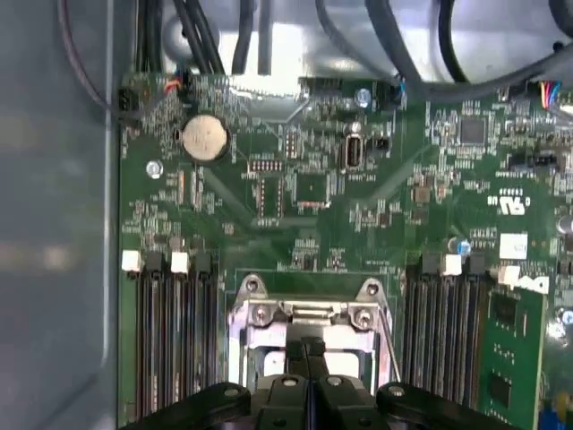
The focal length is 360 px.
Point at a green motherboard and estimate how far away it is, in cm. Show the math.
Pixel: (315, 185)
Edge pixels: (121, 249), (567, 255)
Apparent size = √((567 - 121)² + (255 - 249)²) = 446 px
True size ≈ 20.9 cm
Distance from the camera = focal length · true size / apparent size = 360 · 20.9 / 446 = 16.9 cm
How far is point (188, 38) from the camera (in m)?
0.171
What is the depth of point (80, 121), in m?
0.136
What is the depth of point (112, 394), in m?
0.165
